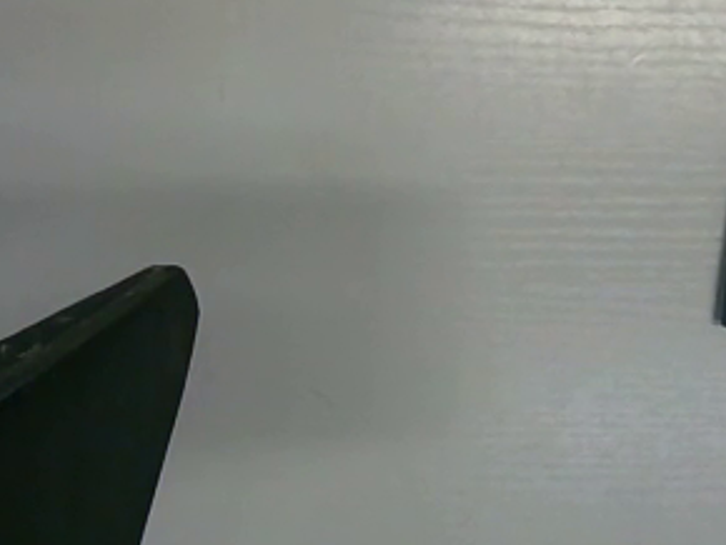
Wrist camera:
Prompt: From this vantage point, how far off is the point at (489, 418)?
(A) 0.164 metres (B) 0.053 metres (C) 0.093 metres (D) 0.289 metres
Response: (D) 0.289 metres

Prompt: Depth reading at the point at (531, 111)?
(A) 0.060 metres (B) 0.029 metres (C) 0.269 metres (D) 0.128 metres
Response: (C) 0.269 metres

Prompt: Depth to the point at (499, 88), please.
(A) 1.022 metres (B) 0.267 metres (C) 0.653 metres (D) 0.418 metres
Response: (B) 0.267 metres

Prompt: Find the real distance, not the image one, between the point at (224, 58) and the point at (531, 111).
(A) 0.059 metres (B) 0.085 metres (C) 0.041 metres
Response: (B) 0.085 metres

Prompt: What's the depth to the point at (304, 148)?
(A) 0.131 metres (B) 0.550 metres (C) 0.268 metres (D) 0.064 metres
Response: (C) 0.268 metres

